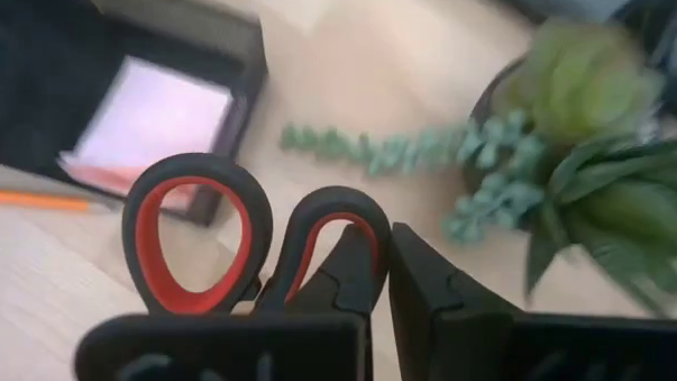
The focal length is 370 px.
> How far into the scene is pixel (406, 150), counting from the camera?
21 centimetres
> Please compute the straight-line distance between pixel (632, 51) and pixel (505, 91).
6 centimetres
> Please estimate how far pixel (255, 85) lies from pixel (220, 295).
14 centimetres
